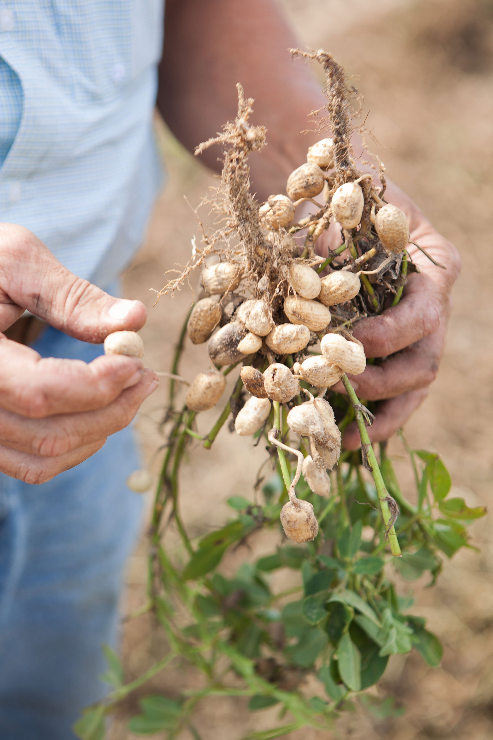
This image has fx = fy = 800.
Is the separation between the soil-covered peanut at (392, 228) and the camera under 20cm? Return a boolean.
False

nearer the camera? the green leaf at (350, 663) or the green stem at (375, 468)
Comparing the green leaf at (350, 663) and the green stem at (375, 468), the smaller distance from the camera belongs to the green stem.

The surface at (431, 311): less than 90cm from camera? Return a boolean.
True

